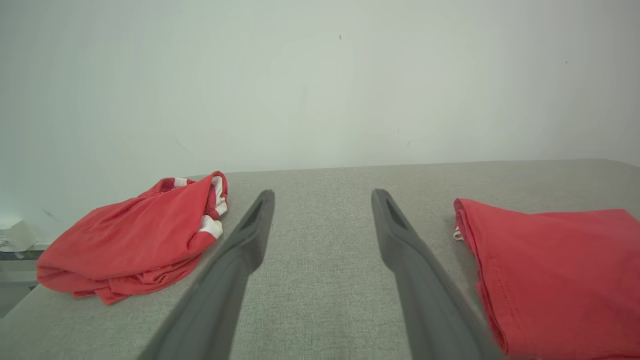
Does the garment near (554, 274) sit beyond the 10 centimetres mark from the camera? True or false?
true
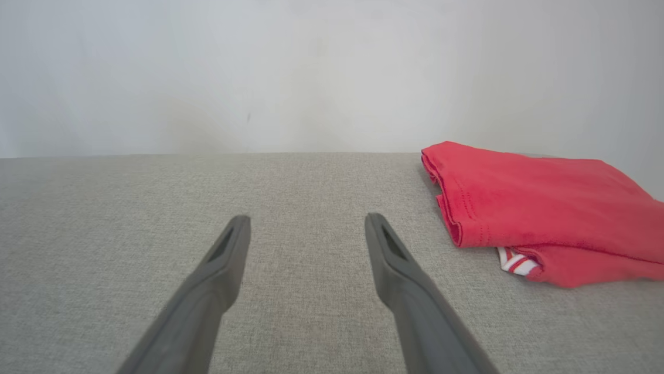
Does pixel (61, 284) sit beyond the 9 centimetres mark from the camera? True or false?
true
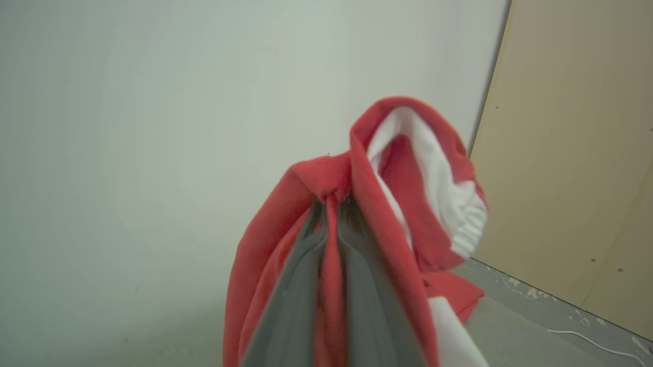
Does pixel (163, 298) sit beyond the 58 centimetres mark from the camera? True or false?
false
